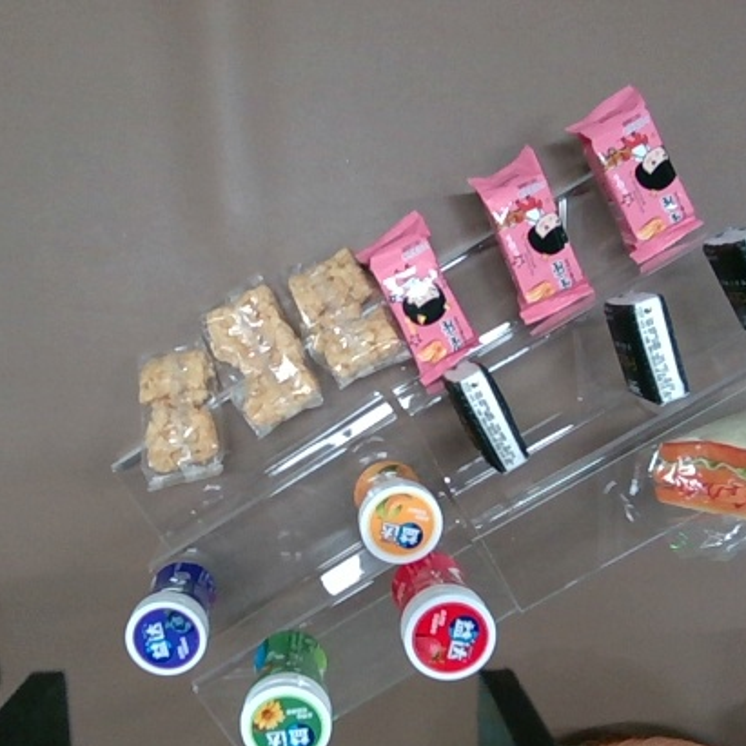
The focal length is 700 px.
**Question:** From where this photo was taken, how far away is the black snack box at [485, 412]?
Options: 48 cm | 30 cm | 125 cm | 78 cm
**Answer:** 48 cm

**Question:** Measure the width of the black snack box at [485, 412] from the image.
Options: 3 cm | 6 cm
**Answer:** 3 cm

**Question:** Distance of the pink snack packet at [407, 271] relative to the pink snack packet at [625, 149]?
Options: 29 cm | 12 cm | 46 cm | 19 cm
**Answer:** 19 cm

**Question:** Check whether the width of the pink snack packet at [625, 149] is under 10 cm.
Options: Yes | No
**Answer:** Yes

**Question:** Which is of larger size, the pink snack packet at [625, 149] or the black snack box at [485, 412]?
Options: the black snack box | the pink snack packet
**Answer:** the pink snack packet

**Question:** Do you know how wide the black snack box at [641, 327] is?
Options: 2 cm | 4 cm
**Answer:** 4 cm

